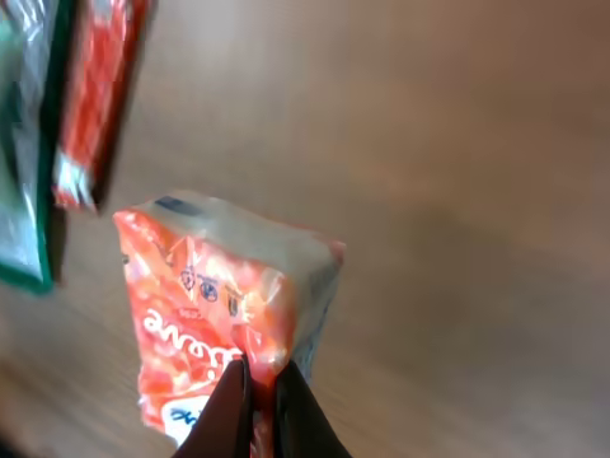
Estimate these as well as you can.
For this image, determine the depth of the orange packet at x=228, y=317. Report lengths in millimeters. -> 87 millimetres.
Please tell me the depth of the point at x=548, y=377 as seen from the camera. Report lengths in millimeters. -> 185 millimetres.
Depth check: which is nearer the camera, the point at x=224, y=111 or the point at x=271, y=407? -> The point at x=271, y=407.
When you look at this picture and think about how far things are from the camera, which would you say is nearer, the point at x=33, y=346 or the point at x=572, y=135? -> The point at x=572, y=135.
Quick one: depth of the point at x=80, y=106 in millimeters? -> 224 millimetres.
what is distance of the point at x=127, y=131 to the camera
Report lengths in millimeters. -> 228 millimetres.
Say how far the point at x=548, y=377 is from the orange packet at x=228, y=317. Report lengths in millimeters. -> 160 millimetres.
I'm wondering how far the point at x=224, y=111 is from the point at x=33, y=346. Report lengths in millimeters. -> 262 millimetres.
